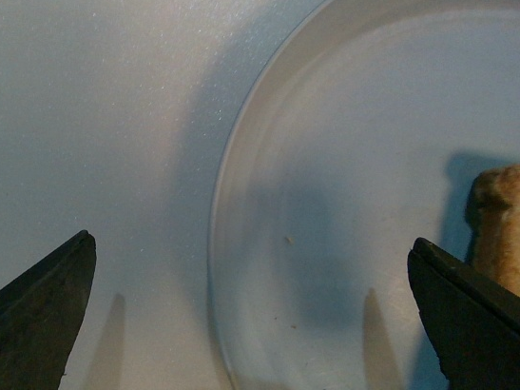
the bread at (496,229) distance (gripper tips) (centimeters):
7.9
